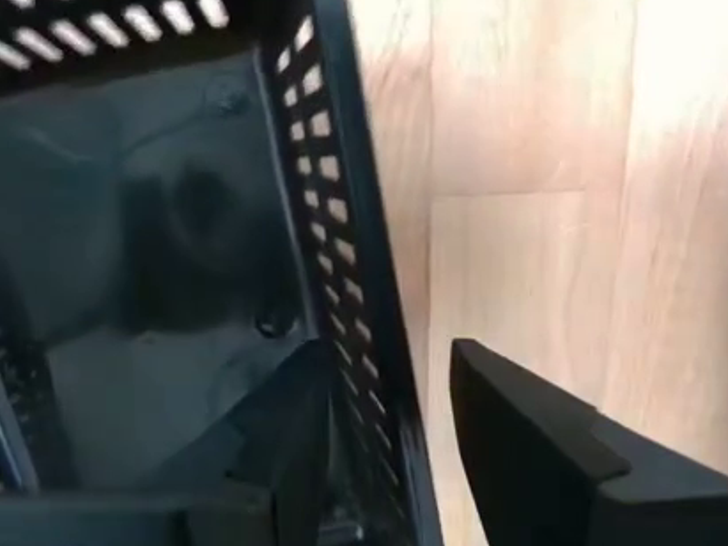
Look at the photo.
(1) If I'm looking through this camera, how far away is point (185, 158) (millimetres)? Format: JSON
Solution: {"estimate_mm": 133}
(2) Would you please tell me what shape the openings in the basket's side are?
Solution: They are roughly rectangular.
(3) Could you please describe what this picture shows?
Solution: A gripper's two dark fingers straddle the slotted side of a black plastic basket on a light wooden surface.
